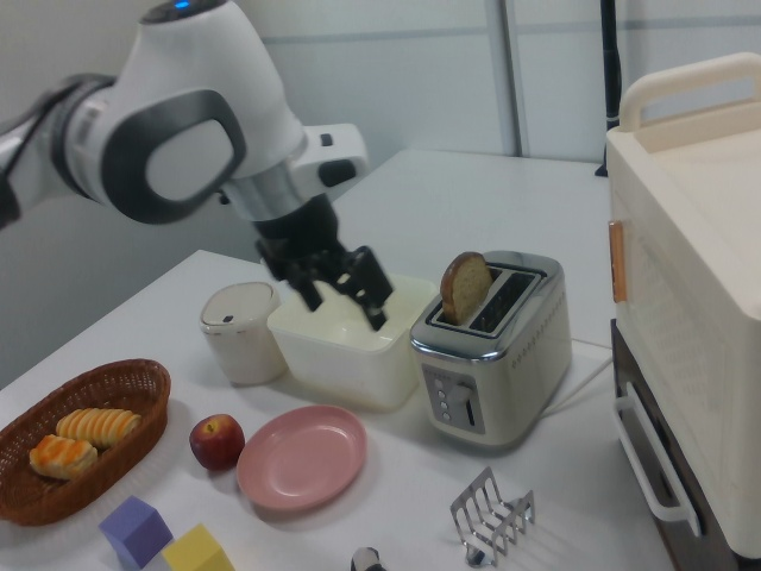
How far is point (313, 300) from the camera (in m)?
0.787
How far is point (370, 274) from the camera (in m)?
0.675
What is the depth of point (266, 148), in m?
0.590
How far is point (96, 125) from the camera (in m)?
0.527
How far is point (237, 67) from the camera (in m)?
0.547
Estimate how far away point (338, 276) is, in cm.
69.9
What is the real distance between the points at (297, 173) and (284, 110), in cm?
5.3
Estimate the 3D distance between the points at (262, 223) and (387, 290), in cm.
13.5
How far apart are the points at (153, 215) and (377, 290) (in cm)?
23.5
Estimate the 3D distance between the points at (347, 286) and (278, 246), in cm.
8.0
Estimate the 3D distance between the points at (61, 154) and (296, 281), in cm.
25.8
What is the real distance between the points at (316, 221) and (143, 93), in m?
0.192
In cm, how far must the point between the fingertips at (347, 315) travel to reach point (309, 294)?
4.9
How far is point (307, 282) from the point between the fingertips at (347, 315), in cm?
5.7
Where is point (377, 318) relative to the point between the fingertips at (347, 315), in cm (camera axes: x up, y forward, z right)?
0.0, -5.1, 3.2
